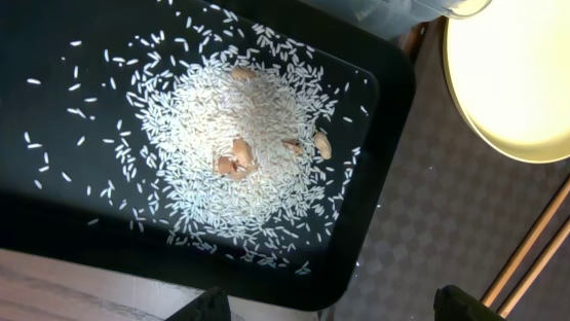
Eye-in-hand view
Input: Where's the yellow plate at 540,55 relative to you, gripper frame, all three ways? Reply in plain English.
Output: It's 182 millimetres to the right, 48 millimetres up and 236 millimetres forward.
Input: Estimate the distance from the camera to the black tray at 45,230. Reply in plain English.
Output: Depth: 207 millimetres.
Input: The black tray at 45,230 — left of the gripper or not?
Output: Yes
